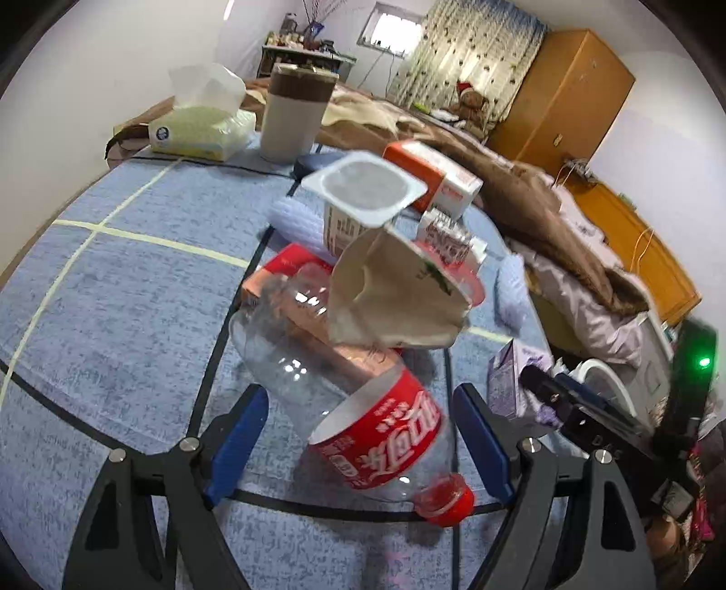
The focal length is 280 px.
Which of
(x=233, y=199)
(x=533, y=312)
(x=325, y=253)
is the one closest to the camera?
(x=325, y=253)

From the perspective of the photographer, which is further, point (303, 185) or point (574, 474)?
point (303, 185)

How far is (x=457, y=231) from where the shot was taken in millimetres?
302

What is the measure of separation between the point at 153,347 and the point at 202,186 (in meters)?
0.192

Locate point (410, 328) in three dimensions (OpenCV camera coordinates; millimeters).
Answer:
(33, 10, 176)

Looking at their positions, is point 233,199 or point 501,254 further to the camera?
point 501,254

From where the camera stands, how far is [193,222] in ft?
0.681

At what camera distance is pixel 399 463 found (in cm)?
9.7

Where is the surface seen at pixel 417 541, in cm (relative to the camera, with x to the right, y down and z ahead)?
(3.4, 13.2, 11.9)

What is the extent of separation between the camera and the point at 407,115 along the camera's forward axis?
1.155m

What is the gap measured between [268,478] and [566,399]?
17.7 centimetres

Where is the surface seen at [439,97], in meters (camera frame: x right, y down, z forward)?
(0.721, -1.937, 1.878)

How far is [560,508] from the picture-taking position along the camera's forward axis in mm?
150

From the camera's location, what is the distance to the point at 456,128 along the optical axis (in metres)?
1.843

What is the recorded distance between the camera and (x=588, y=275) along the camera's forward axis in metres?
0.611

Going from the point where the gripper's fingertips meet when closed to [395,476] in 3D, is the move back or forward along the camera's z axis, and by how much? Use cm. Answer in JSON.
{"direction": "back", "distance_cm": 3.3}

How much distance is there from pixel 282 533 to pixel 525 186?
0.845 metres

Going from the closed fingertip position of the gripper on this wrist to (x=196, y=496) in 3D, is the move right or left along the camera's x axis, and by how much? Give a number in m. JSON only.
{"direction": "left", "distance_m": 0.040}

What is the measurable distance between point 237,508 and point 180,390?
0.071 metres

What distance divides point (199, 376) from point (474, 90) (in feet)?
9.115

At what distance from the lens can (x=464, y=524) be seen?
0.131 meters

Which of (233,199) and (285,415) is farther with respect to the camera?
(233,199)

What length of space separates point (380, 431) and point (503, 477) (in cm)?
4.8

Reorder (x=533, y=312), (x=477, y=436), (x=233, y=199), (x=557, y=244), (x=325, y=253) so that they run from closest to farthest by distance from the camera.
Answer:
(x=477, y=436)
(x=325, y=253)
(x=233, y=199)
(x=533, y=312)
(x=557, y=244)

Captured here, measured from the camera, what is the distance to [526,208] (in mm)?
598

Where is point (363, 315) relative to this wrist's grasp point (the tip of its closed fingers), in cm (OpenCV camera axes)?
(0.3, -3.3, 3.2)

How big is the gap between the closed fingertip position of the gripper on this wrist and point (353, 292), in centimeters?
5.6
